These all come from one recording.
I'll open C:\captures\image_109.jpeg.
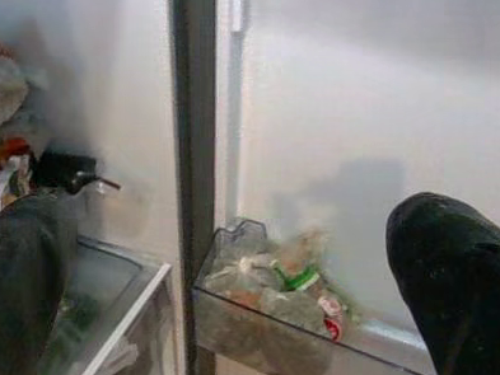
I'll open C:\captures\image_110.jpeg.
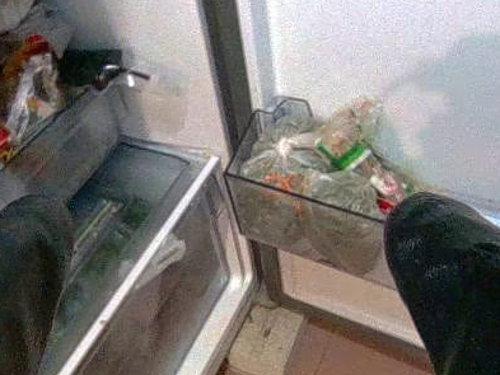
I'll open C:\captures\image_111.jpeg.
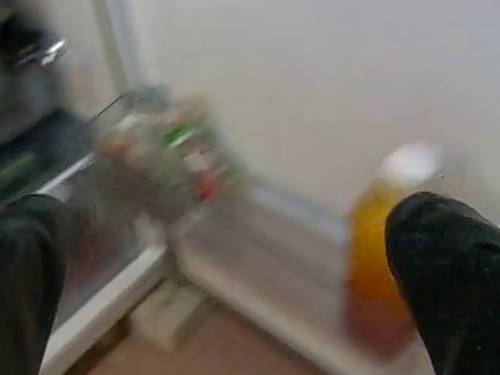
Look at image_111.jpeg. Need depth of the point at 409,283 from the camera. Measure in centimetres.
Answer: It's roughly 9.7 centimetres from the lens.
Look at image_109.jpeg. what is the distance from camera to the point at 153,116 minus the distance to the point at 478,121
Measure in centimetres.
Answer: My estimate is 11.8 centimetres.
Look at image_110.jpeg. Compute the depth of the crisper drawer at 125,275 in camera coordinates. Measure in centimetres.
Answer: About 54.6 centimetres.
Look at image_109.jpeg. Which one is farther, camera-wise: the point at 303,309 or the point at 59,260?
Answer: The farther one is the point at 303,309.
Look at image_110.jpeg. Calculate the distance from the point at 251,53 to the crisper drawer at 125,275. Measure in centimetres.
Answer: Somewhere around 26.3 centimetres.
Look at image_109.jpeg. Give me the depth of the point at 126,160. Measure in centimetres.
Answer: Around 58.7 centimetres.
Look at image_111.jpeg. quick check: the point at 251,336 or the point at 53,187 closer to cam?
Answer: The nearer one is the point at 53,187.
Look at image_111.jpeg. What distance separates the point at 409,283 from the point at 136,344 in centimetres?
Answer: 91.4 centimetres or so.
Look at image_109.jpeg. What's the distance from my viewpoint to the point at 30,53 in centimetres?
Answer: 54.6 centimetres from the camera.
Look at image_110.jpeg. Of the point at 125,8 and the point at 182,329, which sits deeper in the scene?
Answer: The farther one is the point at 182,329.
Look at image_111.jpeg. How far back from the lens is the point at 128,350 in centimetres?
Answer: Looks like 93.2 centimetres.
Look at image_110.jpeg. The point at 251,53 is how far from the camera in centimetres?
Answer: 47.6 centimetres.
